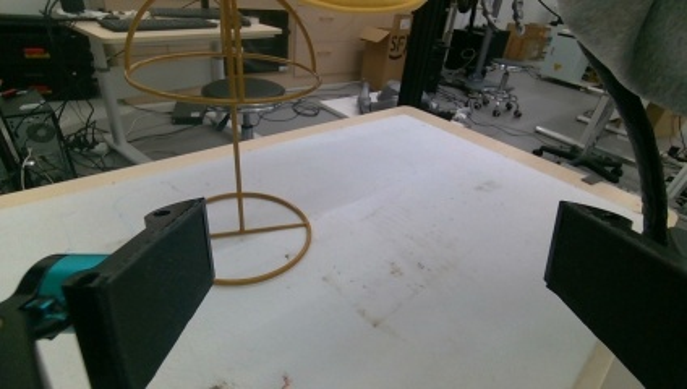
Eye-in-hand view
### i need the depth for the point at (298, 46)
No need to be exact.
277 cm

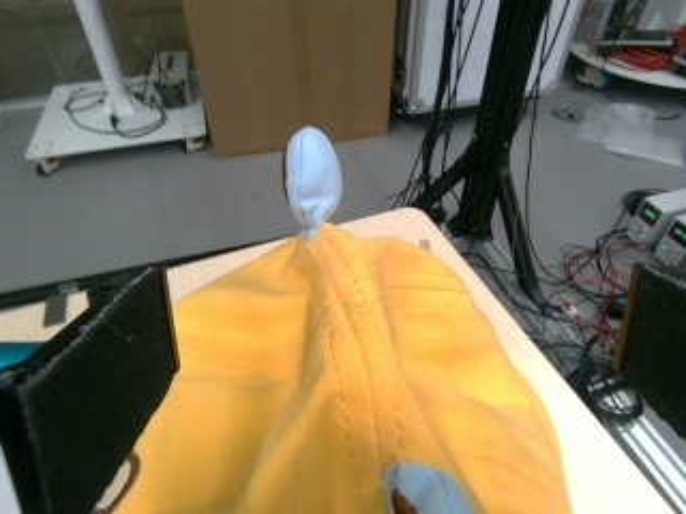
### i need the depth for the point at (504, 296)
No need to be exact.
135 cm

